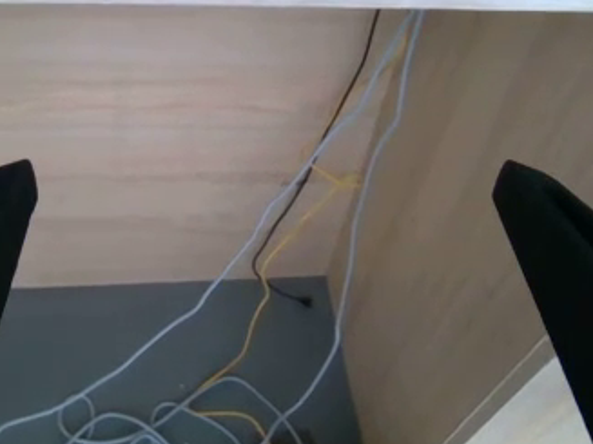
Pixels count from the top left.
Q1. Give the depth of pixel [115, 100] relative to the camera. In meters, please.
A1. roughly 0.847 m

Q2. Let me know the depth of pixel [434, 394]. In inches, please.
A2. roughly 32.2 in

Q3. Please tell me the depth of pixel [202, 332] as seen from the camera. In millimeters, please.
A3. roughly 1144 mm

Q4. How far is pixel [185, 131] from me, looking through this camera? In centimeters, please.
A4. roughly 91.3 cm

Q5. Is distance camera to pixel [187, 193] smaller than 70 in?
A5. yes

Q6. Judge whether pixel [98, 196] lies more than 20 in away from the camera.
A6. yes

